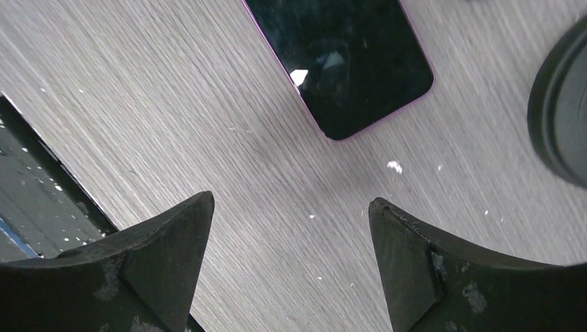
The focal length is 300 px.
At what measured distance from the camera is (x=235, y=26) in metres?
0.171

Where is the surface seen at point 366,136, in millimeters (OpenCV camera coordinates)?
(44, -19, 184)

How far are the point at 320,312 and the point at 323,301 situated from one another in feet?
0.038

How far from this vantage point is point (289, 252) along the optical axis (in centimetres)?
21.2

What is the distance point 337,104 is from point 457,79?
0.230 ft

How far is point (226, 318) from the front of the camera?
0.234 metres

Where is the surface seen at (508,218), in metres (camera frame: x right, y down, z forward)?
(0.138, 0.034, 0.192)

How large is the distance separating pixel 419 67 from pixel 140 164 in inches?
7.25

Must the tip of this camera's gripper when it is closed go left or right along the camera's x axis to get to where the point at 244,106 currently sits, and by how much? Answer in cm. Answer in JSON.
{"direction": "left", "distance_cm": 2.8}

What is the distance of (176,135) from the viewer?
0.193 m

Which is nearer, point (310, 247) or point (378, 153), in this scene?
point (378, 153)

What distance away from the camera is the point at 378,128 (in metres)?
0.181

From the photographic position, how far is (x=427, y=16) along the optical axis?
16.1cm

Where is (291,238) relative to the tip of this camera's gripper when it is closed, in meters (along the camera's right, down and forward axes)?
(0.000, 0.033, 0.059)

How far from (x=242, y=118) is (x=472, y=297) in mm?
153

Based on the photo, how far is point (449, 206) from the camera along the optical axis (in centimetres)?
19.3

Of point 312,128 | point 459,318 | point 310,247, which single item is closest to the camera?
point 459,318

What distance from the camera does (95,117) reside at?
0.635 feet

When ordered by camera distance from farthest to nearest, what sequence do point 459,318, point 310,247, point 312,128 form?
point 310,247 > point 312,128 > point 459,318

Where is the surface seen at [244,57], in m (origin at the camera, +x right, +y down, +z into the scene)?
(-0.030, -0.064, 0.175)

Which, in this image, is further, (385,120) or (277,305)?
(277,305)

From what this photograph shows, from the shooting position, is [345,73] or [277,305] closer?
[345,73]

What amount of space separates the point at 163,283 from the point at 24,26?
19.2cm

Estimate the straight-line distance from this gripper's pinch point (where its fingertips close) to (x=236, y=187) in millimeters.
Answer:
62

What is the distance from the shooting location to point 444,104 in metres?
0.175

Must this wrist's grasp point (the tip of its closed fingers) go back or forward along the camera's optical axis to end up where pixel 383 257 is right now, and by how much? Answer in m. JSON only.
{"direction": "back", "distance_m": 0.025}

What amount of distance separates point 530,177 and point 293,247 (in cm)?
15.7
